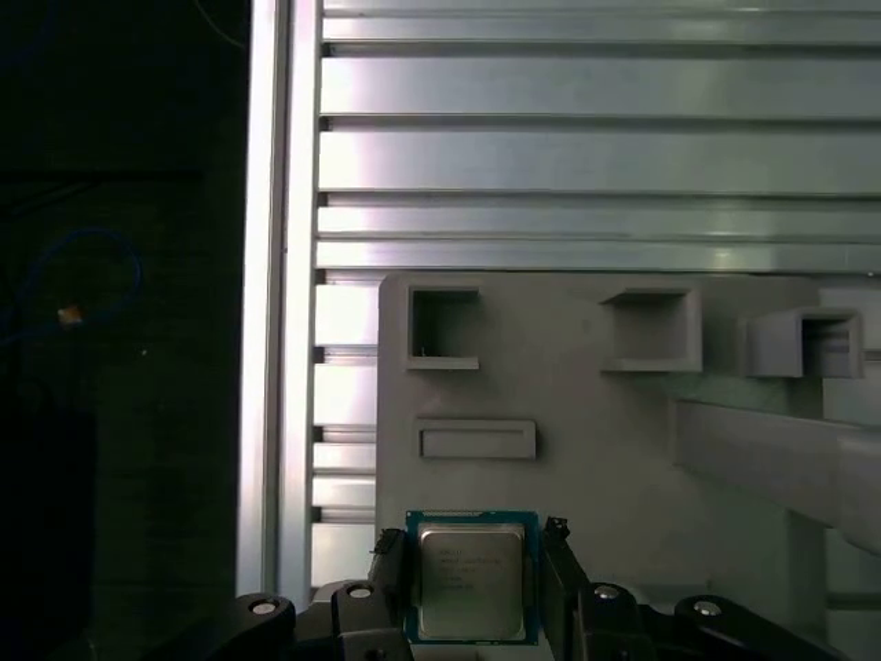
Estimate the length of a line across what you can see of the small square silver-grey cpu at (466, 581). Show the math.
Physical size: about 2.8 cm
Edge pixels: (420, 581), (522, 581)
Size in the image = 522 - 420 = 102 px
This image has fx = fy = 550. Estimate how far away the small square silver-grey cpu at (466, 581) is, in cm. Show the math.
Depth = focal length * physical size / size in the image = 550 * 2.8 / 102 = 15.1 cm
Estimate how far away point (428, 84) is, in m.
0.283
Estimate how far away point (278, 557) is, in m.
0.275
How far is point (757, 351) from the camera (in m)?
0.253
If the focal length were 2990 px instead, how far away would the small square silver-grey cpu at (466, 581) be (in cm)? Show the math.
Depth = focal length * physical size / size in the image = 2990 * 2.8 / 102 = 82.1 cm
